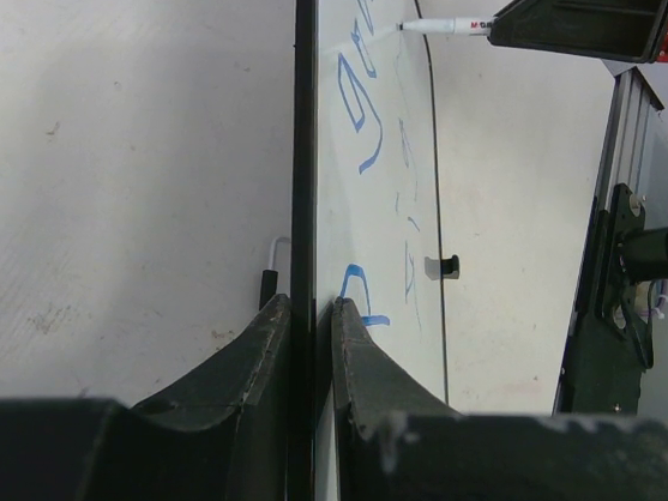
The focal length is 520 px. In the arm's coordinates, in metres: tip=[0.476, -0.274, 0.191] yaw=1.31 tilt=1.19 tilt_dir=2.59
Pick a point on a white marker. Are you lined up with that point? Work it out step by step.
White marker: pixel (455, 26)
Where the gripper would land if it went straight down: (135, 331)
Offset right in the picture: about 0.125 m
Offset up in the picture: about 0.172 m
Picture right, in the arm's axes = (cos(yaw), sin(yaw)) = (cos(1.31), sin(1.31)) = (0.258, 0.966)
Picture up, in the arm's axes = (-sin(yaw), cos(yaw)) = (-0.966, 0.258)
Move = offset right * picture right + offset up * picture up = 0.125 * (0.258, 0.966) + 0.172 * (-0.966, 0.258) = (-0.134, 0.165) m
New position = tip + move = (0.476, -0.274) + (-0.134, 0.165) = (0.342, -0.109) m
Length of the move = sqrt((-0.134)^2 + 0.165^2) = 0.213 m
Lined up (within 0.02 m)? 0.213 >= 0.02, so no
